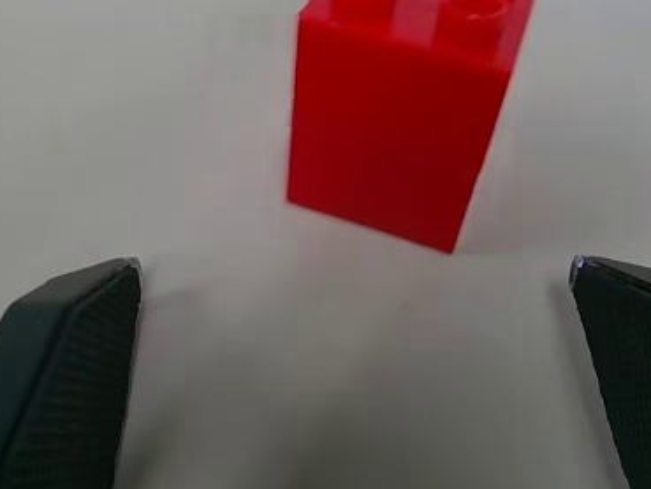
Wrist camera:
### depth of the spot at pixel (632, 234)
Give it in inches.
~4.7 in.

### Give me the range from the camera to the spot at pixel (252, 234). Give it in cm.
~11.4 cm.

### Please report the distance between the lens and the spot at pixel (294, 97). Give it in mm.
~108 mm.

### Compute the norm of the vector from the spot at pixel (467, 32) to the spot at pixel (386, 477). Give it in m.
~0.058 m.

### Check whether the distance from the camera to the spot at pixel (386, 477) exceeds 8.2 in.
Nope.

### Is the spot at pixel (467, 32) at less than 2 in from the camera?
Nope.

